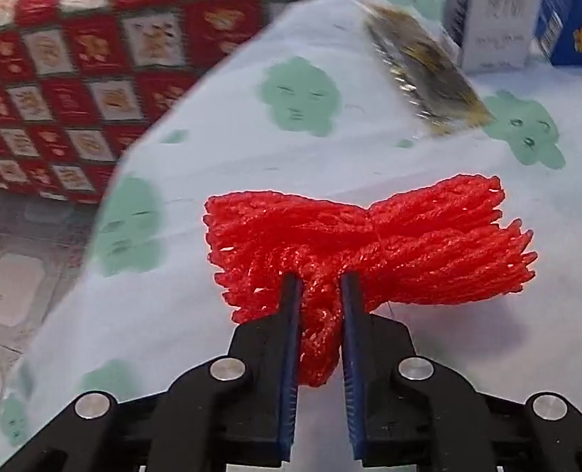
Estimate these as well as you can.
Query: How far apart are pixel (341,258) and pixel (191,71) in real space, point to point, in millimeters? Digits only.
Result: 479
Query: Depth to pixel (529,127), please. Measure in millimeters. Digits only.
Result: 220
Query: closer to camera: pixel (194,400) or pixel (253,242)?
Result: pixel (194,400)
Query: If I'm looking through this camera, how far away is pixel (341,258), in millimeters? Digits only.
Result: 125
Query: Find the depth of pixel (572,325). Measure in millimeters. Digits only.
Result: 159
